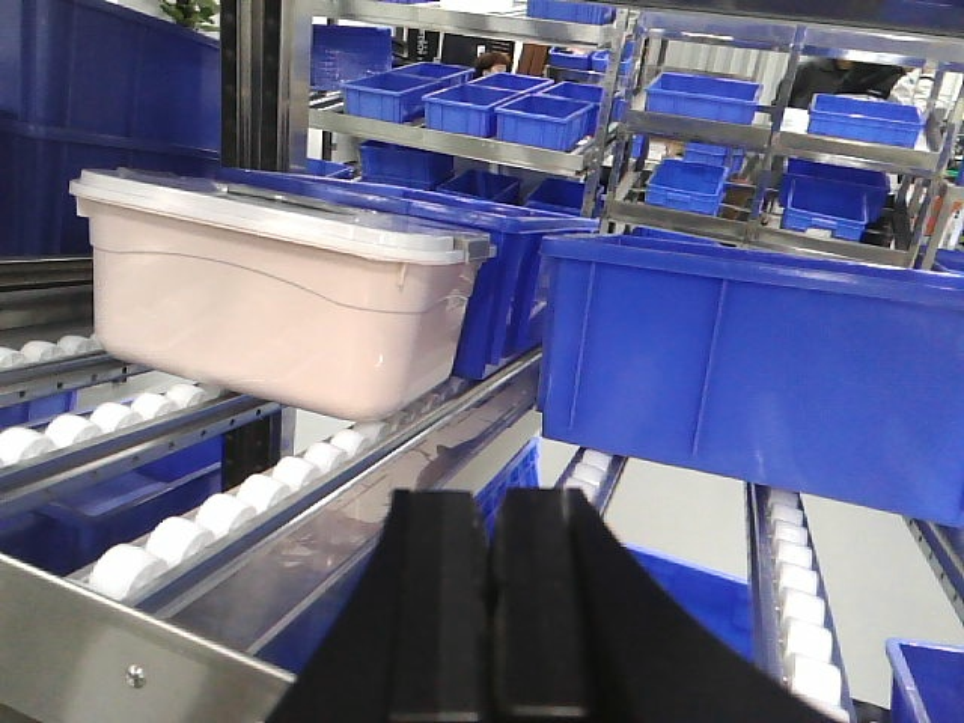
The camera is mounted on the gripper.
The white bin lies at roughly 55.3 cm from the camera.
